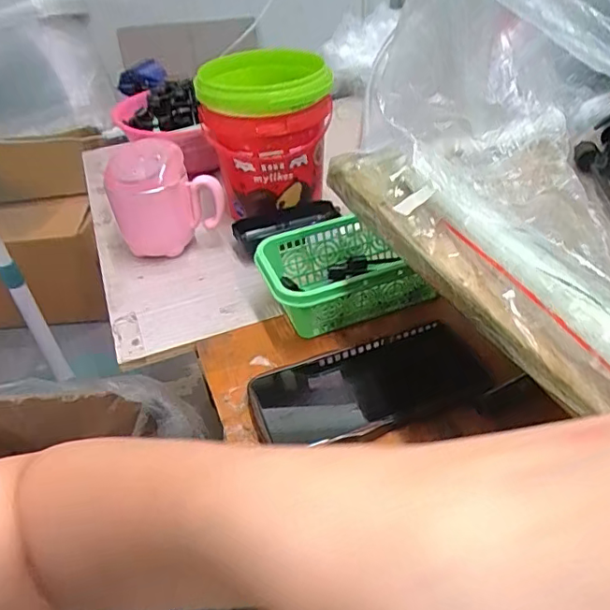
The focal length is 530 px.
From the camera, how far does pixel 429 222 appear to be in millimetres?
306

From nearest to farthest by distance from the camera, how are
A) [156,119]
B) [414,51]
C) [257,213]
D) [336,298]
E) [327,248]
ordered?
[414,51]
[336,298]
[327,248]
[257,213]
[156,119]

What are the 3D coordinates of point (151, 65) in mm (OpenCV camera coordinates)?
(-233, -364, 808)

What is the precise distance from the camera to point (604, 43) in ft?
0.713

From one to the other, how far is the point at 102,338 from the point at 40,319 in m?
0.463

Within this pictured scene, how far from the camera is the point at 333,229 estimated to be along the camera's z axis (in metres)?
0.474

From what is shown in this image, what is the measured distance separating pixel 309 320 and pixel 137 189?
0.210m

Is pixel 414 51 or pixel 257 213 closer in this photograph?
pixel 414 51

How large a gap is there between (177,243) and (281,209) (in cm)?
11.3

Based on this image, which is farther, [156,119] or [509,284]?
[156,119]

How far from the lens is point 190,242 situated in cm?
55.3

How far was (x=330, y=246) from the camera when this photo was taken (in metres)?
0.480

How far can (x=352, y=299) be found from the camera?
0.421m

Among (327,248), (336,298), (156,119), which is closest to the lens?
(336,298)

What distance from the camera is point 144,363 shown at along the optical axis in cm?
44.9

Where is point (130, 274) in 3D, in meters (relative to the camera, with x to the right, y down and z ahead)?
(-0.175, -0.031, 0.535)

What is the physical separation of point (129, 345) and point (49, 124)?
128.9 cm

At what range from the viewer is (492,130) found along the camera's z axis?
0.336m

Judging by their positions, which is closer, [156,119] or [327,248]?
[327,248]

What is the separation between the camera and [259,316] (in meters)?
0.478

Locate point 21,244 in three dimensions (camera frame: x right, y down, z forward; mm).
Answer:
(-758, -161, 1422)

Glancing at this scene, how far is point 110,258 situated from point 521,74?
0.413 metres

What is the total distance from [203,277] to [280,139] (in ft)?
0.498
